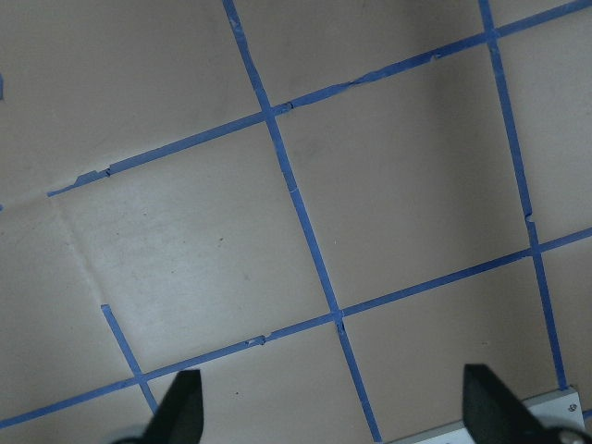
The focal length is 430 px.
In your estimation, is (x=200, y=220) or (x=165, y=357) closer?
(x=200, y=220)

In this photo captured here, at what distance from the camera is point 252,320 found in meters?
0.50

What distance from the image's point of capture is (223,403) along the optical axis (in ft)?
1.72

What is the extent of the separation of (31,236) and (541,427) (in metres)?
0.50

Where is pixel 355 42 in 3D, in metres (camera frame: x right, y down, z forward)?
(0.055, -0.178, 0.429)

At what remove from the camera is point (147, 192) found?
45.8 cm

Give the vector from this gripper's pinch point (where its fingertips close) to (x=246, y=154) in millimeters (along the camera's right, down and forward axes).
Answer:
(-69, -129, 292)

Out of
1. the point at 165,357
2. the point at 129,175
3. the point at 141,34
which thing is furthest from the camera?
the point at 165,357

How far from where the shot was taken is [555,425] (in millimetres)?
543

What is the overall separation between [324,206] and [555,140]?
0.26 metres

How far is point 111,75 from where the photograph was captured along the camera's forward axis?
0.43 m

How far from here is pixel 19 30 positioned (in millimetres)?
416

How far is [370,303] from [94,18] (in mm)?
416

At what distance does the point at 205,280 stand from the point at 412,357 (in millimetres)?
263

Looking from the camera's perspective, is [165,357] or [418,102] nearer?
[418,102]

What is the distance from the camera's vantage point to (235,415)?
529 millimetres

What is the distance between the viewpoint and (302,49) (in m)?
0.43

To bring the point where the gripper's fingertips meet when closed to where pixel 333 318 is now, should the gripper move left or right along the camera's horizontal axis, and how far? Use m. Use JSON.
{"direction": "right", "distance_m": 0.027}

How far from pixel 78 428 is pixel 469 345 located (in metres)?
0.49

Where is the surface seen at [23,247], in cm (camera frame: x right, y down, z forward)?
(-30.5, 3.1, 46.8)

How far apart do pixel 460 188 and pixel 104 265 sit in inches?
15.84

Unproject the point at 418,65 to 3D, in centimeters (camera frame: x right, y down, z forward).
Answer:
(12.0, -15.7, 43.6)

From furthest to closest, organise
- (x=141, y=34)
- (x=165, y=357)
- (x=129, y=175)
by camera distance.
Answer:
(x=165, y=357), (x=129, y=175), (x=141, y=34)

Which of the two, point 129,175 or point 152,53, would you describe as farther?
point 129,175

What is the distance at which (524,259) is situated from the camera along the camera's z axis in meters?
0.49

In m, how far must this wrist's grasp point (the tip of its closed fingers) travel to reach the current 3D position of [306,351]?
0.36

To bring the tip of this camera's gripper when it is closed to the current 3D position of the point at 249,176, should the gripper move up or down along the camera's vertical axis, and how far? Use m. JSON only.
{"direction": "up", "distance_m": 0.106}
